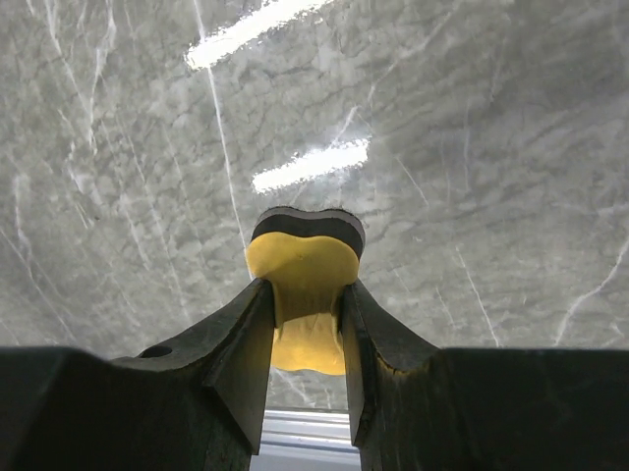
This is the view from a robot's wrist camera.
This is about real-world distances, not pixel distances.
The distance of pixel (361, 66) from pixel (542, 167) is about 102 millimeters.
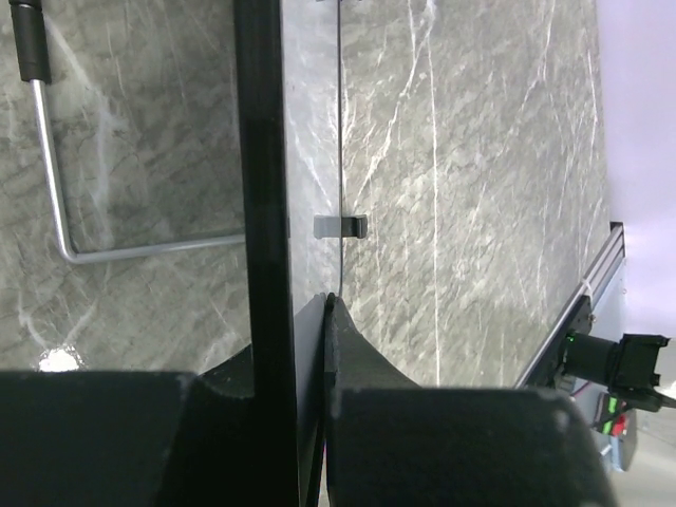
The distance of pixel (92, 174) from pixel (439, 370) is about 332 millimeters.
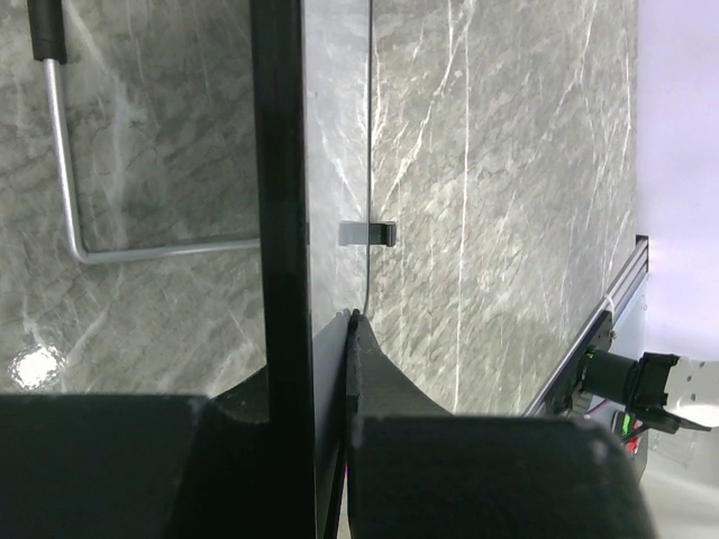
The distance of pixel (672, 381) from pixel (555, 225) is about 228 millimeters.
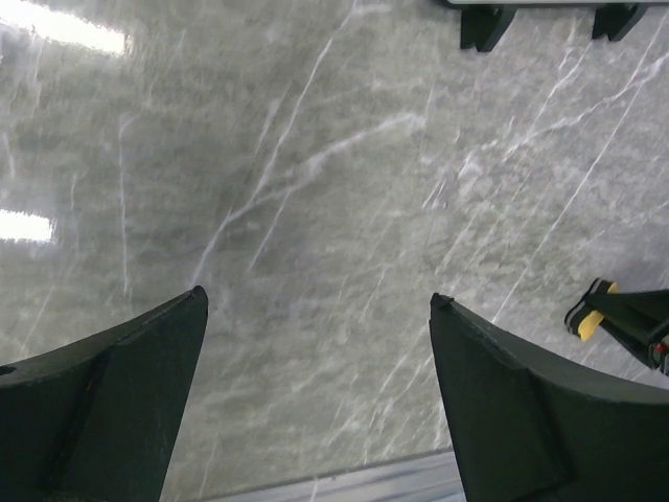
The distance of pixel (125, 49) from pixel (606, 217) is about 476 millimeters.
